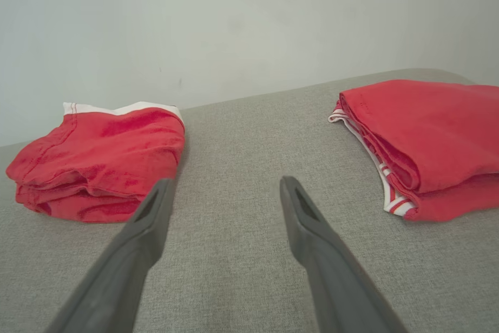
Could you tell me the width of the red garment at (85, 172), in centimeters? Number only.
15.5
